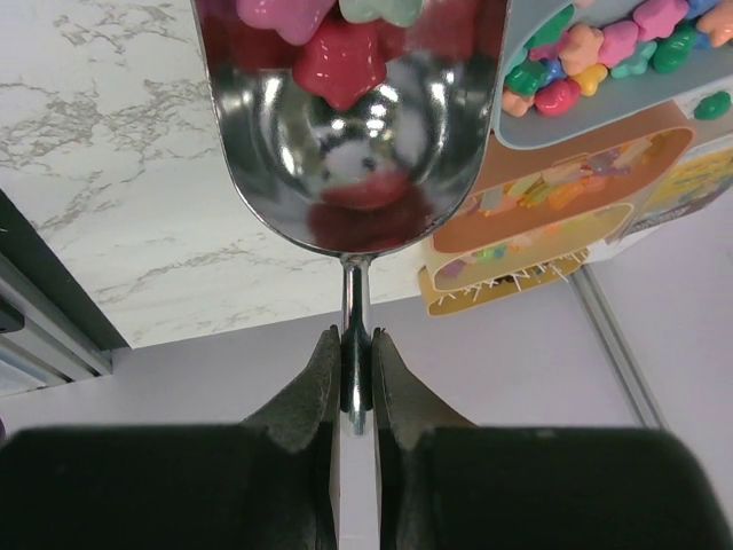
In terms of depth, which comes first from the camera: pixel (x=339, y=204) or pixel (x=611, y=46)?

pixel (x=339, y=204)

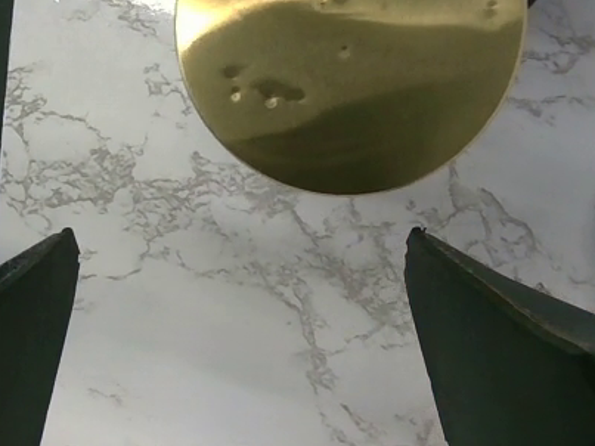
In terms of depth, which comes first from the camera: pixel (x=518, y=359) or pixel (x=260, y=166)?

pixel (x=518, y=359)

